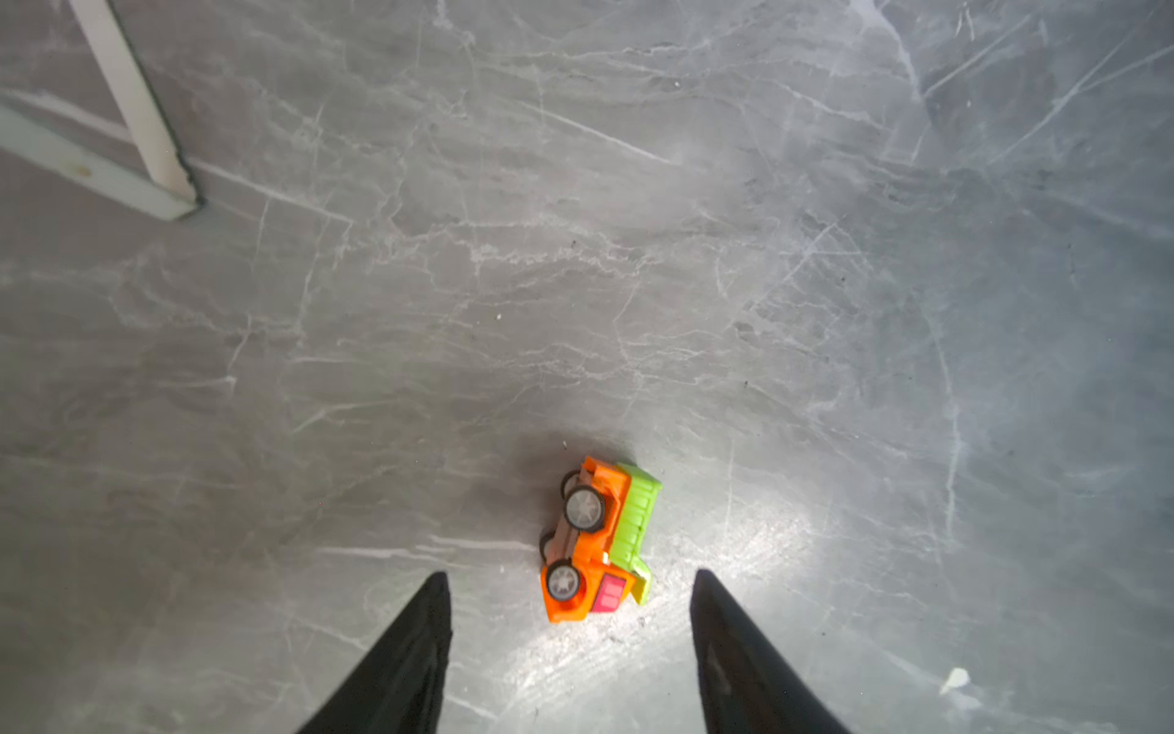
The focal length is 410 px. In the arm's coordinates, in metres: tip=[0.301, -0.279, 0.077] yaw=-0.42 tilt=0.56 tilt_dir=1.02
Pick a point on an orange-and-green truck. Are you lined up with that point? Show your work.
Orange-and-green truck: at (598, 541)
Spot straight below the gripper: (565, 540)
Error right in the picture ≈ 0.011 m
Error up in the picture ≈ 0.000 m
Picture right, in the arm's axes = (cos(yaw), sin(yaw)) = (cos(-0.42), sin(-0.42)) = (0.913, -0.408)
Picture up, in the arm's axes = (-sin(yaw), cos(yaw)) = (0.408, 0.913)
Move = error right × picture right + error up × picture up = 0.011 × (0.913, -0.408) + 0.000 × (0.408, 0.913) = (0.010, -0.004) m
Target = tip + move = (0.301, -0.279) + (0.010, -0.004) = (0.311, -0.283) m
Distance to move = √(0.010² + (-0.004)²) = 0.011 m
Lined up (within 0.02 m)? 0.011 < 0.02, so yes
